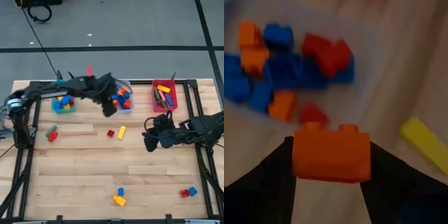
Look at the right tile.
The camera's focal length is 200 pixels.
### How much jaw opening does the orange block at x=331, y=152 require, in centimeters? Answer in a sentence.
The orange block at x=331, y=152 has a width of 2.1 centimeters.

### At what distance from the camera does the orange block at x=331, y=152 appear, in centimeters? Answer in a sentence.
The camera is separated from the orange block at x=331, y=152 by 8.1 centimeters.

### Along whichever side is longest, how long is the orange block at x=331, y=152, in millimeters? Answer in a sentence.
Taking its longest dimension, the orange block at x=331, y=152 measures about 31 millimeters.

